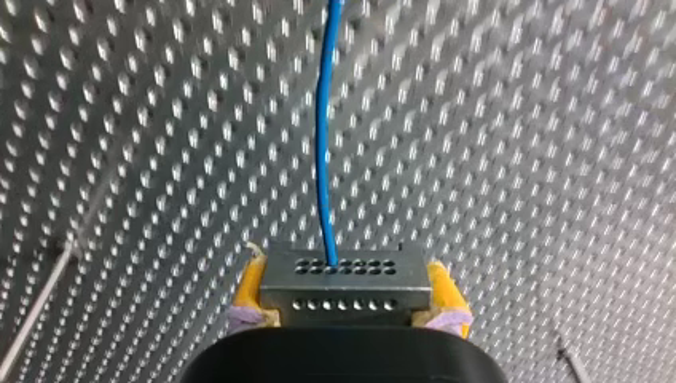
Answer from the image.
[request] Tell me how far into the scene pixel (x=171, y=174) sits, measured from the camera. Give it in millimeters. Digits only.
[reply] 288
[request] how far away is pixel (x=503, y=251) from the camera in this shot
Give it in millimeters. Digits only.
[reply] 342
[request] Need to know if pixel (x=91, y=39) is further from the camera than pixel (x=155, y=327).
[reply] Nope
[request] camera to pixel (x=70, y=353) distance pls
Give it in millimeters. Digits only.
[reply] 403
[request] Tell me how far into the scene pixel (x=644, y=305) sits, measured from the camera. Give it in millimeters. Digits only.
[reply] 389
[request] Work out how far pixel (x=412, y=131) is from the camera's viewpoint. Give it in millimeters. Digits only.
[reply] 275
